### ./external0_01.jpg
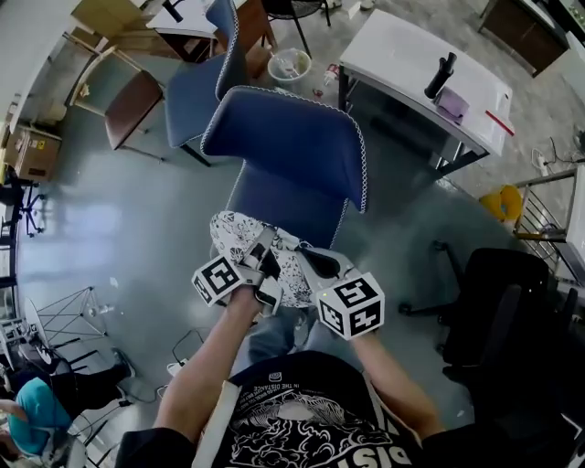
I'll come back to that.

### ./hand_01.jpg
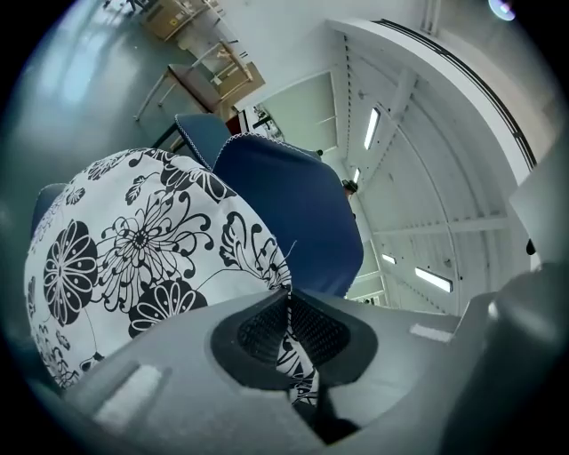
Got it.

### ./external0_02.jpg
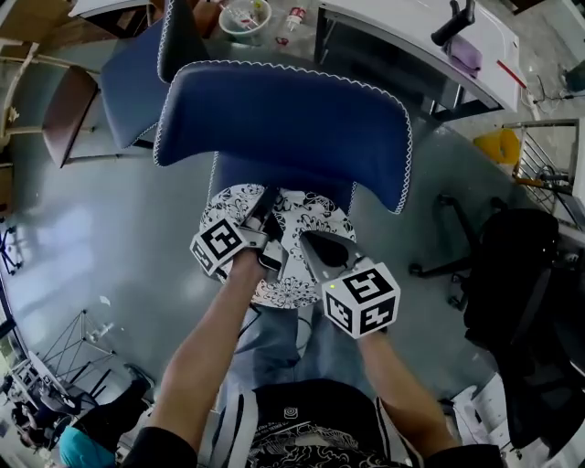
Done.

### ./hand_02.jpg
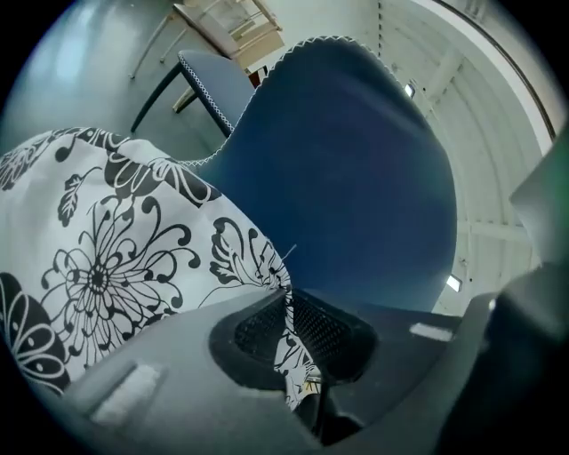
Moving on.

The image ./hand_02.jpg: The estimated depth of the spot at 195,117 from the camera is fifty-nine centimetres.
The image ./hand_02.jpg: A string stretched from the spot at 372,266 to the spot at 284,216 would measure twelve centimetres.
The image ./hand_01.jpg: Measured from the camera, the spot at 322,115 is three hundred twenty-four centimetres away.
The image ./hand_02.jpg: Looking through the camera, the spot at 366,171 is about twelve centimetres away.
